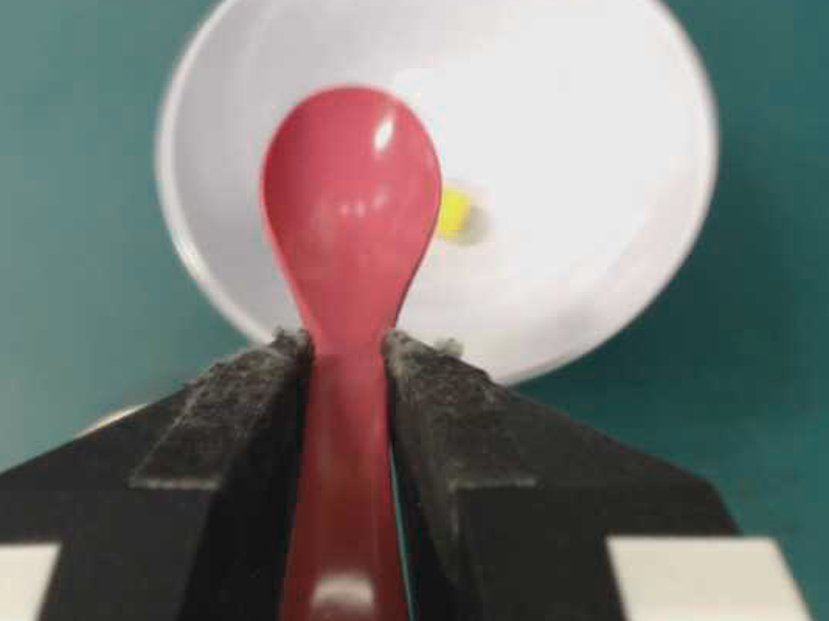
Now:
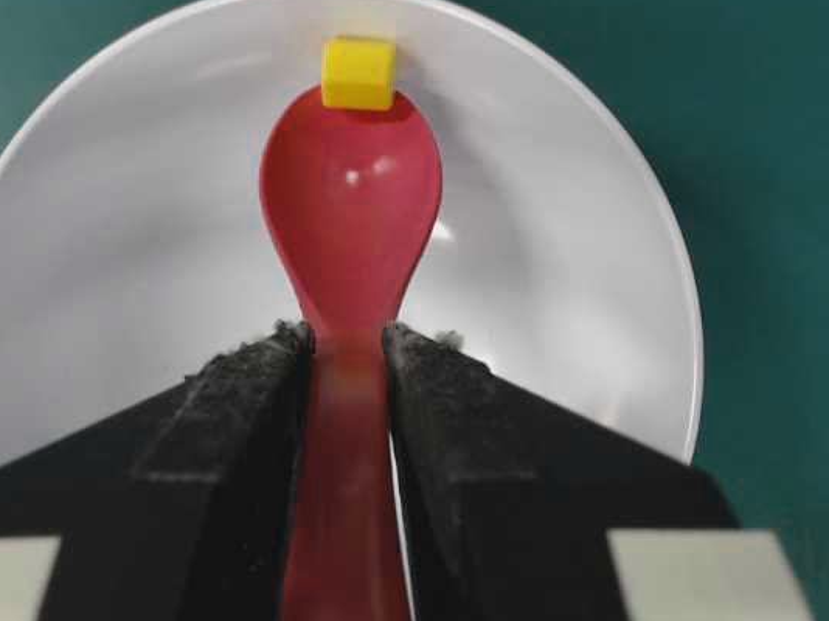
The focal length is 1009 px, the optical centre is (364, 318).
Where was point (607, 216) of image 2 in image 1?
[643, 69]
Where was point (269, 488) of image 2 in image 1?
on the gripper
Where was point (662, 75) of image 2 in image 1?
hidden
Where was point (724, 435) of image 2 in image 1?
[727, 297]
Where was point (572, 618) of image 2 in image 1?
on the gripper
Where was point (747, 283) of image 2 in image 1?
[745, 190]
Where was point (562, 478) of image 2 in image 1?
on the gripper
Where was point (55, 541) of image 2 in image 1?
on the gripper
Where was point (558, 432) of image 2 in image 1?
on the gripper
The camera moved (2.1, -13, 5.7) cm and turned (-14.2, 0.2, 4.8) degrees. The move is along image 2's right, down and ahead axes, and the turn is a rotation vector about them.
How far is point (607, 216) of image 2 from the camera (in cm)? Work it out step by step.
In image 1: (643, 69)
Lens distortion: small
With the camera's turn undone = (643, 69) rotated by (14.2, -0.2, -4.8) degrees = (633, -245)
Disparity in y = -245 - 216 = -461 px
Pixels from centre = -245 - 318 = -563 px
Depth = (focal length * move down - pixels from centre * move ahead) / disparity = (1009 * (-13) - (-563) * 5.7) / (-461) = (-13117 - (-3209.1)) / (-461) = -9907.9 / (-461) = 21.5 cm
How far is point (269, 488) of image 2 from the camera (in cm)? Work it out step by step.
In image 1: it moves with the camera, so can't triangulate
Depth by eye: about 11.4 cm
